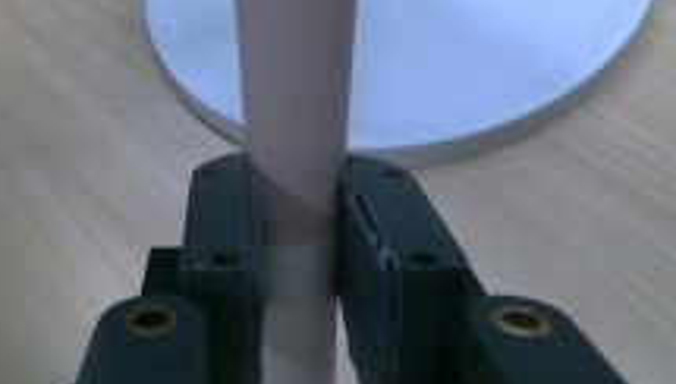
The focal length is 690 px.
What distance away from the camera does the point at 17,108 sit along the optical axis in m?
0.28

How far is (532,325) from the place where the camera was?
7.6cm

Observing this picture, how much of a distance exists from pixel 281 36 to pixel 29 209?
20.7 centimetres

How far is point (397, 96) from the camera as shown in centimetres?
24.8

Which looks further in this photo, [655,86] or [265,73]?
[655,86]

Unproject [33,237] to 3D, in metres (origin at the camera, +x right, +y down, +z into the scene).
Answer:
(-0.115, 0.017, 0.246)

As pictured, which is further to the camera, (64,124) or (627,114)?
(64,124)

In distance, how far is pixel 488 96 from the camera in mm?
243

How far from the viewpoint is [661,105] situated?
247mm

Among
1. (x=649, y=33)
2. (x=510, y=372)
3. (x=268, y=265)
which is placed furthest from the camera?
(x=649, y=33)

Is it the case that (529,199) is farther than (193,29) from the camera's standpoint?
No

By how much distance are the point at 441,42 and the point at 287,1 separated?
7.36 inches

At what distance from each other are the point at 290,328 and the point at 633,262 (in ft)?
0.49

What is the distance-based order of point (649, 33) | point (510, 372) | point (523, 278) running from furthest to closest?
point (649, 33) > point (523, 278) > point (510, 372)

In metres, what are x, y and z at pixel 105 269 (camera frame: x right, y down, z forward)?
(-0.083, 0.028, 0.236)

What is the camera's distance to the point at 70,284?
234 millimetres

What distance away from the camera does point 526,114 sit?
0.24m

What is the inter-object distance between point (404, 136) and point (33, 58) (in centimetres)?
17.9

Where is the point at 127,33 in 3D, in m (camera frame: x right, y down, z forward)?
(-0.096, -0.072, 0.299)

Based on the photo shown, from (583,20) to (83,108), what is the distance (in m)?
0.20

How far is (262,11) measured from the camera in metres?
0.08

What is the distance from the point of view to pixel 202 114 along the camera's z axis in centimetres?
26.2
